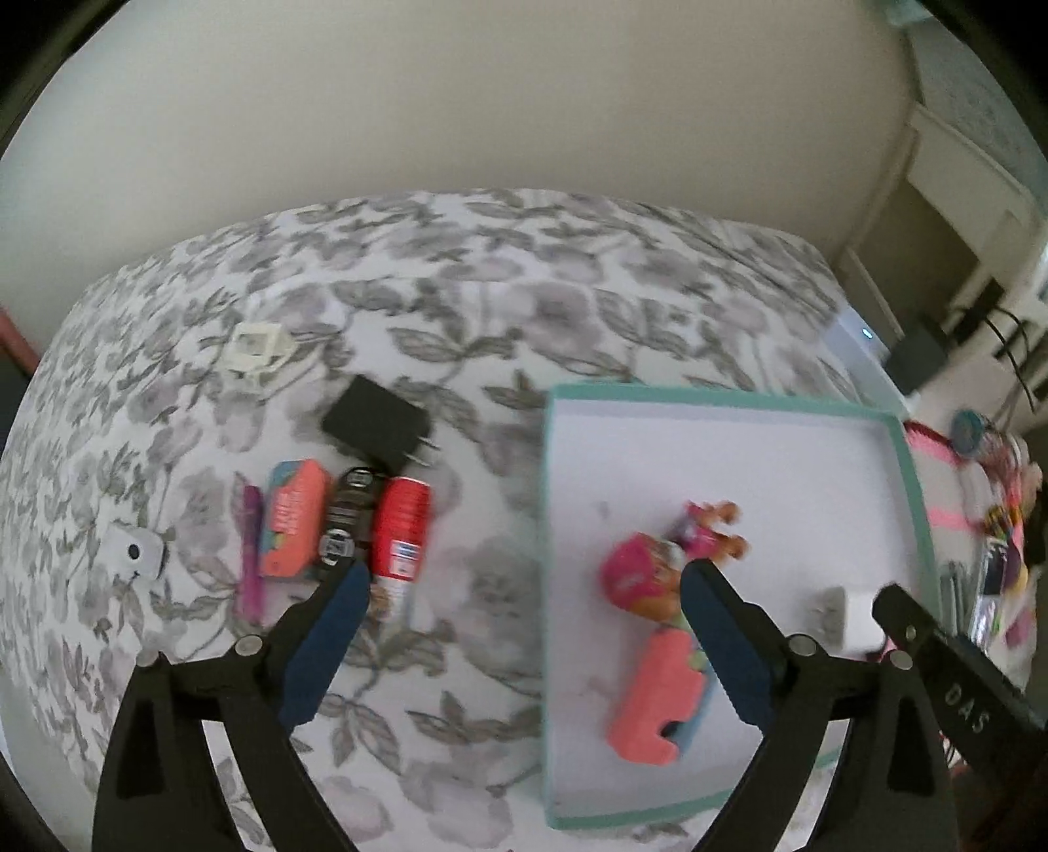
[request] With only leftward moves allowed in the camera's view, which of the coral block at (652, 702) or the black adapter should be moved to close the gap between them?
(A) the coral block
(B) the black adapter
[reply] (A)
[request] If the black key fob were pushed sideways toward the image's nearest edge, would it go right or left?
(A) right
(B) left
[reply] (B)
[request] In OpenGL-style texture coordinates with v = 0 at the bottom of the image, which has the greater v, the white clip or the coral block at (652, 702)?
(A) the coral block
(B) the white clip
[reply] (B)
